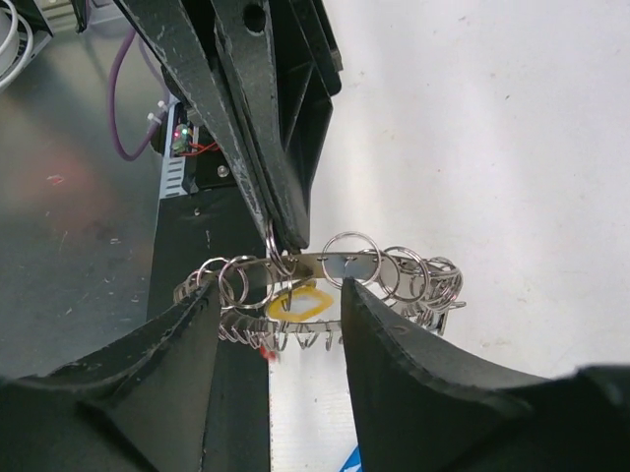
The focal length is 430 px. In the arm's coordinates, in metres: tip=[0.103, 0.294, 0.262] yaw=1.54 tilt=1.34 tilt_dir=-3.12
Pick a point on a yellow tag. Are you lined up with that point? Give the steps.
Yellow tag: at (307, 292)
Going straight down, the gripper lands at: (294, 312)
Offset right in the image ≈ 0.006 m
Offset up in the image ≈ 0.007 m
Image right, in the arm's axes = (cos(yaw), sin(yaw)) = (cos(1.54), sin(1.54)) = (0.031, 1.000)
Image up, in the arm's axes = (-sin(yaw), cos(yaw)) = (-1.000, 0.031)
Move = offset right · image right + offset up · image up = 0.006 · (0.031, 1.000) + 0.007 · (-1.000, 0.031) = (-0.007, 0.006) m
Goal = tip + move = (0.103, 0.294) + (-0.007, 0.006) = (0.096, 0.300) m
Distance to move = √((-0.007)² + 0.006²) = 0.009 m
Lined up (within 0.02 m)? 0.009 < 0.02, so yes
